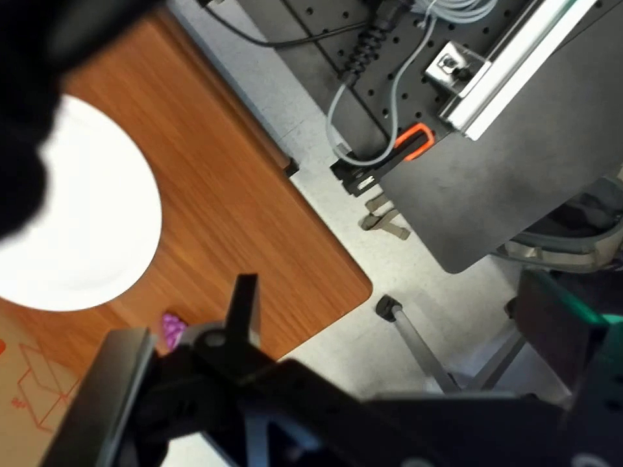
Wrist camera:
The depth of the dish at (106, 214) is 47.5 centimetres.
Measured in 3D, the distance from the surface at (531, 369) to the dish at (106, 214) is 136.0 centimetres.
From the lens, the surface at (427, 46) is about 48.4 centimetres away.
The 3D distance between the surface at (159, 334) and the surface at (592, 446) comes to 53.4 centimetres.
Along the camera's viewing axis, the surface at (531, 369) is 143.4 centimetres out.
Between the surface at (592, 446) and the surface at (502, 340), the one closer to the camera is the surface at (592, 446).
